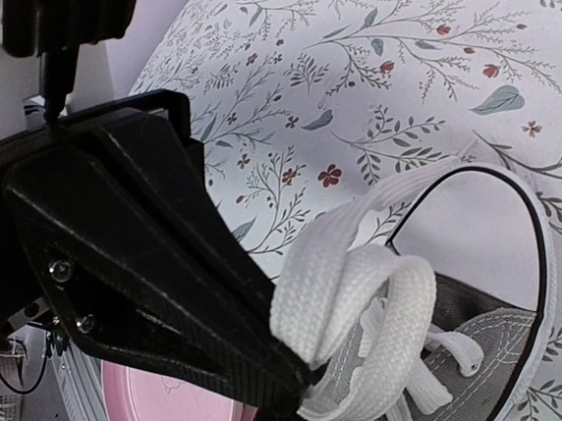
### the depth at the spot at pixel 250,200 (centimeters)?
roughly 26.4 cm

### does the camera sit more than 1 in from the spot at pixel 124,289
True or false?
true

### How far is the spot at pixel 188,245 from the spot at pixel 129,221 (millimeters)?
roughly 13 mm

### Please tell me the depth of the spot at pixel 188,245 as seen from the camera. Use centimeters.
roughly 6.8 cm

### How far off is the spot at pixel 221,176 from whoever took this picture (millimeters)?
roughly 300 mm

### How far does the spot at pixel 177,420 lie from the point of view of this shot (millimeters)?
roughly 227 mm

